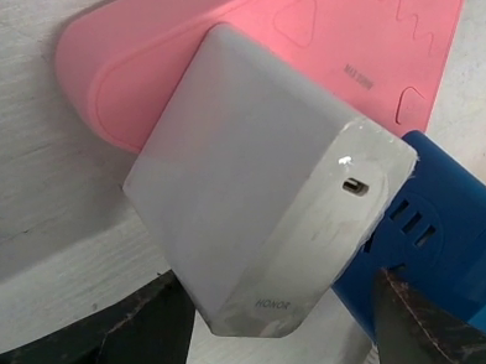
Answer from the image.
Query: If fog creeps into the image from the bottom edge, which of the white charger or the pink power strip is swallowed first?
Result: the white charger
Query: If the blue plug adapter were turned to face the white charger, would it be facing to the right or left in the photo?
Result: left
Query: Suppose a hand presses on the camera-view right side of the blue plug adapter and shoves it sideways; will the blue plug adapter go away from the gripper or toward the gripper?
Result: toward the gripper
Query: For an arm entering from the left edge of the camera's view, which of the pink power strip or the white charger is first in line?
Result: the white charger
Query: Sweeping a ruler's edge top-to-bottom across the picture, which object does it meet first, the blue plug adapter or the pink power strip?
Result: the pink power strip
